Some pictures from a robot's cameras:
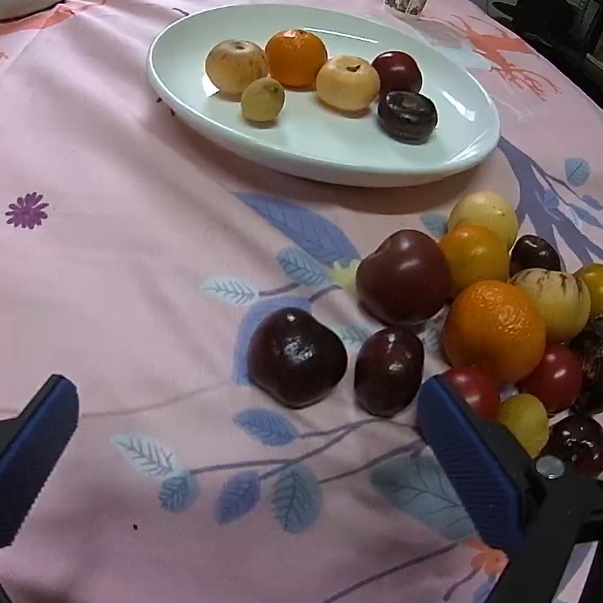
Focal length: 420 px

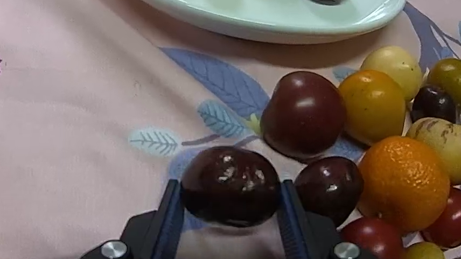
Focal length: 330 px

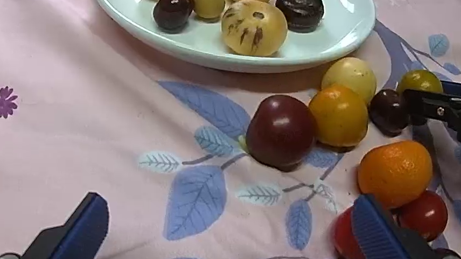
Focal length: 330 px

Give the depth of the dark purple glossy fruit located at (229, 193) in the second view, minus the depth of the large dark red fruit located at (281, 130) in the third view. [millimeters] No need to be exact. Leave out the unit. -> -68
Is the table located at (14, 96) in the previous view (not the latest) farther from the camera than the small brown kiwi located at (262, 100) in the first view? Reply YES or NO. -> NO
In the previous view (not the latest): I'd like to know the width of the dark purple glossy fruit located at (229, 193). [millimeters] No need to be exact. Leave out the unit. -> 34
